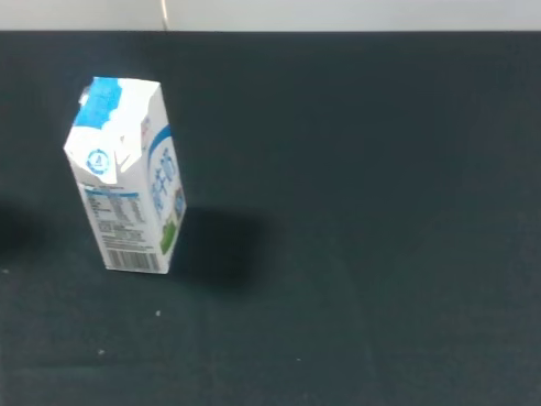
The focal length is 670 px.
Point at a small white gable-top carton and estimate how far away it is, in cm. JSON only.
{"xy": [119, 147], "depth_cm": 37.6}
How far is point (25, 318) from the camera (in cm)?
42.7
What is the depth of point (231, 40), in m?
0.632
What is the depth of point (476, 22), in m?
0.653
